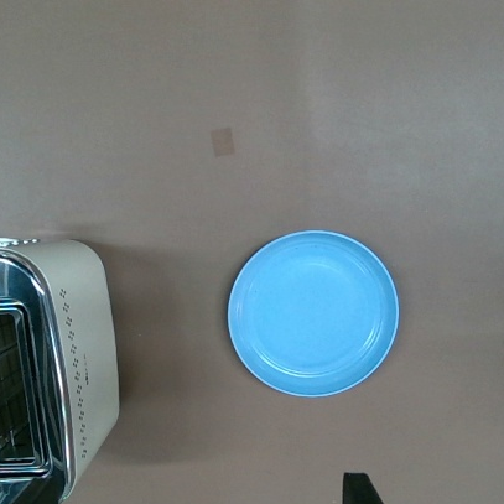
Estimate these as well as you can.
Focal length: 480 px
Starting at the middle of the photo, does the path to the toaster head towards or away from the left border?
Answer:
Towards.
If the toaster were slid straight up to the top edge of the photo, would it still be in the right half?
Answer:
No.
